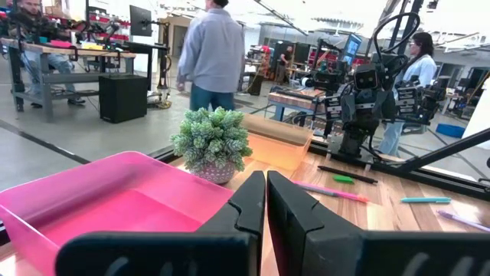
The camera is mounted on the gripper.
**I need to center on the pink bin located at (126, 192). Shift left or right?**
left

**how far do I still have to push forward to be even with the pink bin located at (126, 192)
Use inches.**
10.3

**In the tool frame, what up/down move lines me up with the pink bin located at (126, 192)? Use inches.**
down 6.6

